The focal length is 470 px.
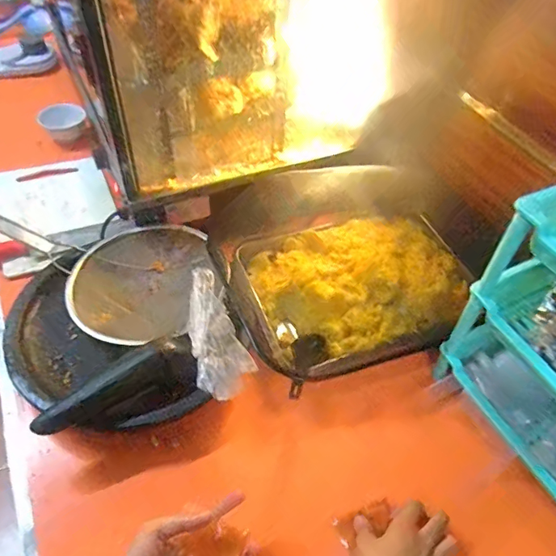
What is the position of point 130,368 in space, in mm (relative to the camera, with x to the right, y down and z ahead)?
(-184, 114, 590)

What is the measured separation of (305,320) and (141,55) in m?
0.46

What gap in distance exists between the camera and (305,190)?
0.76 meters

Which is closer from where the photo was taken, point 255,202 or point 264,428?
point 264,428

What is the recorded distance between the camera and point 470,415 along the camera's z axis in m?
0.64

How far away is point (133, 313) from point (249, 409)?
0.24 metres

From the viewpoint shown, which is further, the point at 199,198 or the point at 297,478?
the point at 199,198

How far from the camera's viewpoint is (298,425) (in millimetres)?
631

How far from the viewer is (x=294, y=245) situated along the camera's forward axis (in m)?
0.85

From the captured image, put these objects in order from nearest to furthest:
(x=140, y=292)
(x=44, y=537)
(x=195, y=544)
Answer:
(x=195, y=544)
(x=44, y=537)
(x=140, y=292)

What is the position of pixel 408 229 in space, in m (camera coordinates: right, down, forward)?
(0.241, -0.090, 0.870)

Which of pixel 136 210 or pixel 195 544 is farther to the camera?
pixel 136 210

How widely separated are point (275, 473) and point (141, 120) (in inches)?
20.75

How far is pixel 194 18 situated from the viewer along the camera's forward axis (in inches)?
24.59

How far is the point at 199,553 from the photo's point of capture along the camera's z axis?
469mm

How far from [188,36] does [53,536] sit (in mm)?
657

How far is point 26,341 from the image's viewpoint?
66.4 cm

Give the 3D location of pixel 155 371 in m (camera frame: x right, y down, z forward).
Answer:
(-0.154, 0.118, 0.594)

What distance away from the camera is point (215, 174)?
808 millimetres

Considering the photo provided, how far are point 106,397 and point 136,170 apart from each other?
355 mm

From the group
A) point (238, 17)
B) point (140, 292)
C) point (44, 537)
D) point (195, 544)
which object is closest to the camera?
point (195, 544)

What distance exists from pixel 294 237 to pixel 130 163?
308mm

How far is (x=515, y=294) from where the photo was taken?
61.1cm
